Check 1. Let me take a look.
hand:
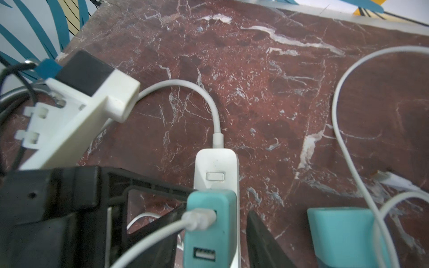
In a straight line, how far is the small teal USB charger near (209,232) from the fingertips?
0.8cm.

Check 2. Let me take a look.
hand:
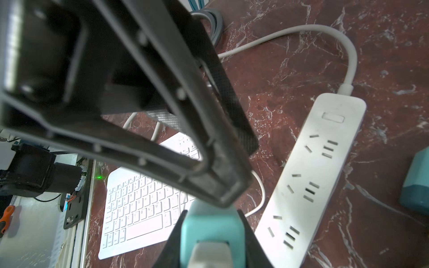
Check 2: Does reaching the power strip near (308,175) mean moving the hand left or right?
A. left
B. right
B

